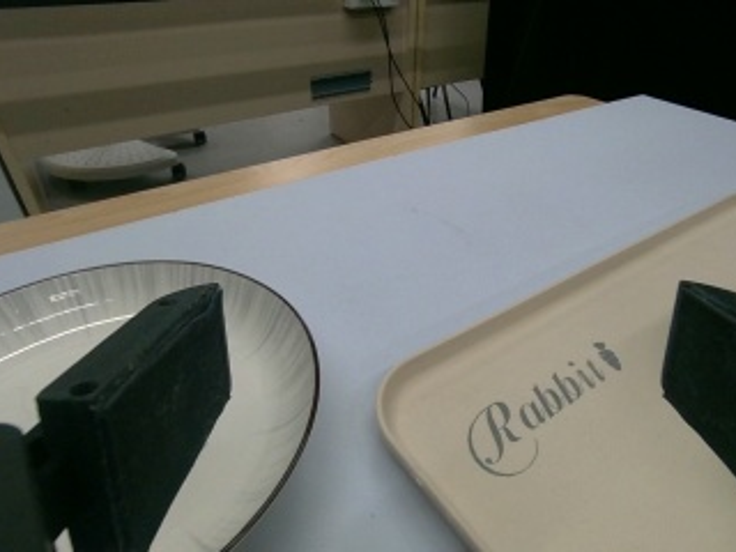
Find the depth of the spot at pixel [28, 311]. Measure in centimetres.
Roughly 24.2 centimetres
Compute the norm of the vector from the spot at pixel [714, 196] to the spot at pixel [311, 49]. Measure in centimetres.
Roughly 119.8 centimetres
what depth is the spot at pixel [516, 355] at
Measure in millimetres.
Roughly 246 millimetres
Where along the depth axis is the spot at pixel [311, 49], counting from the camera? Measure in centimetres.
Roughly 136.5 centimetres
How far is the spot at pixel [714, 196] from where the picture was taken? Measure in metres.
Roughly 0.395 metres
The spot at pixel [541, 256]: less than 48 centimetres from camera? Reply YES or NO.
YES
